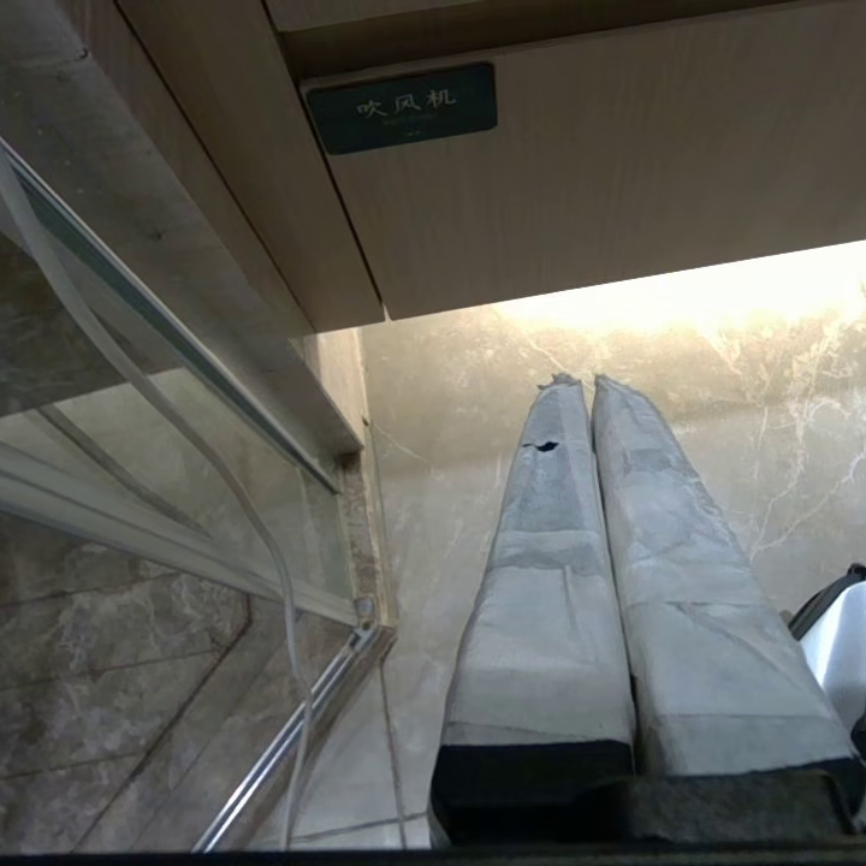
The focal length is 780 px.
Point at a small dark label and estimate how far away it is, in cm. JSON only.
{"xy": [399, 106], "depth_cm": 37.6}
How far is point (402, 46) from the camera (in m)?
0.35
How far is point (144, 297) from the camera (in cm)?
32.7
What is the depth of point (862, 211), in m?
0.59
